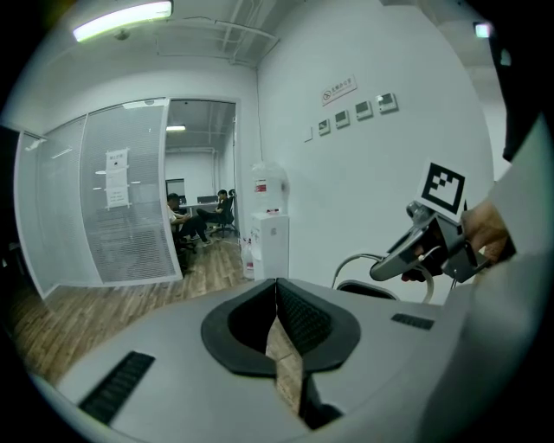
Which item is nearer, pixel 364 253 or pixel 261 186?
pixel 364 253

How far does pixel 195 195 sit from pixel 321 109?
502.6 centimetres

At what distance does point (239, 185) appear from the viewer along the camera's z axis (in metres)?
1.639

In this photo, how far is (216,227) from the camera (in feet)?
10.992

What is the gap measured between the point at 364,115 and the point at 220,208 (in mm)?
3133

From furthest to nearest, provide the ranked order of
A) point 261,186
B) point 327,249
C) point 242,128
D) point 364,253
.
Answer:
point 242,128, point 261,186, point 327,249, point 364,253

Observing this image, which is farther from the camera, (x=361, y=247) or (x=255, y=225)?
(x=255, y=225)

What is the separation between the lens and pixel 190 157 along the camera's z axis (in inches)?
162.10

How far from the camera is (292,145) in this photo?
983 mm

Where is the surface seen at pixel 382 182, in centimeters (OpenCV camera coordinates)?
(47.5, -16.3, 47.3)

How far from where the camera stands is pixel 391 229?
460 millimetres

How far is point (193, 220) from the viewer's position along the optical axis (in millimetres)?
2302

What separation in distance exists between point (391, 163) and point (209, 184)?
5264 mm

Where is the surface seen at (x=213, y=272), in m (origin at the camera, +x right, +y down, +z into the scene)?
(-0.849, 0.739, 1.644)

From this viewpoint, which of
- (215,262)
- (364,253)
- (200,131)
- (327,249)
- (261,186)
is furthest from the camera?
(200,131)

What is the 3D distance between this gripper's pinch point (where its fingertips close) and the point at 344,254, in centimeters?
72.6

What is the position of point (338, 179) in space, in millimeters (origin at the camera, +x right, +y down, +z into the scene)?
(360, -227, 675)

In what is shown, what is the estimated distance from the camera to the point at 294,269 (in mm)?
1187

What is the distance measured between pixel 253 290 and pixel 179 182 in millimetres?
5566

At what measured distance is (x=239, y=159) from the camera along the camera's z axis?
1.565 m

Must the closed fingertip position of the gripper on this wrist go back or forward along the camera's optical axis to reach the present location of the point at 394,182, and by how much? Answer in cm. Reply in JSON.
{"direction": "forward", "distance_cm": 31.5}

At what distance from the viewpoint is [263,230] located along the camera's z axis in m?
1.063

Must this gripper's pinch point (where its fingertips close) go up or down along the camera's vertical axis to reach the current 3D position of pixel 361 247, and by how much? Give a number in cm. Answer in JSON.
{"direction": "down", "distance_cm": 8.8}

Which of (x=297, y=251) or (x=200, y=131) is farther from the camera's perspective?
(x=200, y=131)

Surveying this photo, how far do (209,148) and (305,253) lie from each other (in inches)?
205.98

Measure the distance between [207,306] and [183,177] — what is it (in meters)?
5.515

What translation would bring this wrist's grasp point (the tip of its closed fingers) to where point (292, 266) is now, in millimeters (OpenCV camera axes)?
(161, 396, 1111)
